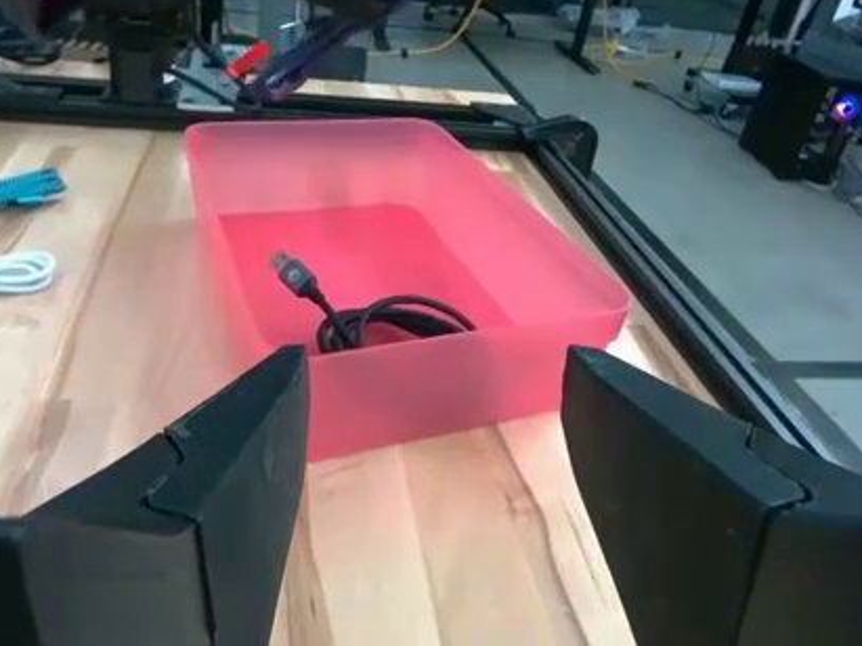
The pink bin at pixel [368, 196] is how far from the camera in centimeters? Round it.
53 cm
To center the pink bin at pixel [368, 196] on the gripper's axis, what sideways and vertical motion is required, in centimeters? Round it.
left 3 cm / down 8 cm
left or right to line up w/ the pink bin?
left
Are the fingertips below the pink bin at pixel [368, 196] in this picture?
yes
